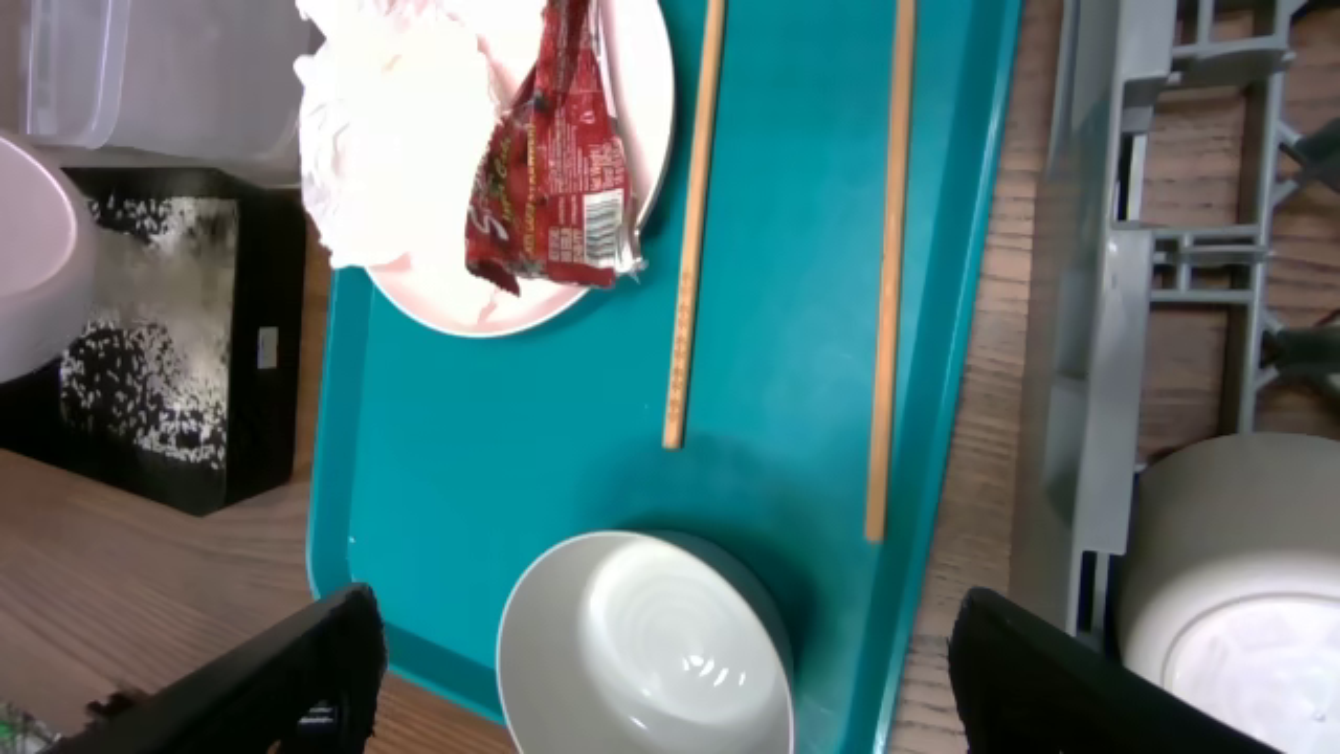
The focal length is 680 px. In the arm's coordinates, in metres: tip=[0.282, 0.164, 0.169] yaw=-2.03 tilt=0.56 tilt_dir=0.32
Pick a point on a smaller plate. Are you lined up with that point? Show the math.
Smaller plate: at (631, 74)
Where the gripper would land: (853, 451)
Gap right in the image ≈ -0.090 m
Gap up in the image ≈ 0.150 m
Image right, in the arm's axes = (cos(yaw), sin(yaw)) = (cos(-2.03), sin(-2.03)) = (-0.443, -0.896)
Image up, in the arm's axes = (-sin(yaw), cos(yaw)) = (0.896, -0.443)
Move = gap right × image right + gap up × image up = -0.090 × (-0.443, -0.896) + 0.150 × (0.896, -0.443) = (0.174, 0.014) m
New position = tip + move = (0.282, 0.164) + (0.174, 0.014) = (0.456, 0.178) m
Length of the move = √(0.174² + 0.014²) = 0.175 m
Lined up (within 0.02 m)? 0.175 ≥ 0.02, so no
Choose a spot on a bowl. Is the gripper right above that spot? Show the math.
Bowl: at (643, 648)
Where the gripper would land: (853, 451)
Gap right in the image ≈ -0.086 m
Gap up in the image ≈ -0.090 m
Image right, in the arm's axes = (cos(yaw), sin(yaw)) = (cos(-2.03), sin(-2.03)) = (-0.443, -0.896)
Image up, in the arm's axes = (-sin(yaw), cos(yaw)) = (0.896, -0.443)
Move = gap right × image right + gap up × image up = -0.086 × (-0.443, -0.896) + (-0.090) × (0.896, -0.443) = (-0.043, 0.117) m
New position = tip + move = (0.282, 0.164) + (-0.043, 0.117) = (0.239, 0.281) m
Length of the move = √((-0.043)² + 0.117²) = 0.125 m
Lined up (within 0.02 m)? 0.125 ≥ 0.02, so no
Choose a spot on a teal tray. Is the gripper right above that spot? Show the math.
Teal tray: at (490, 453)
Where the gripper would land: (853, 451)
Gap right in the image ≈ -0.170 m
Gap up in the image ≈ -0.013 m
Image right, in the arm's axes = (cos(yaw), sin(yaw)) = (cos(-2.03), sin(-2.03)) = (-0.443, -0.896)
Image up, in the arm's axes = (-sin(yaw), cos(yaw)) = (0.896, -0.443)
Move = gap right × image right + gap up × image up = -0.170 × (-0.443, -0.896) + (-0.013) × (0.896, -0.443) = (0.064, 0.158) m
New position = tip + move = (0.282, 0.164) + (0.064, 0.158) = (0.346, 0.322) m
Length of the move = √(0.064² + 0.158²) = 0.170 m
Lined up (within 0.02 m)? 0.170 ≥ 0.02, so no
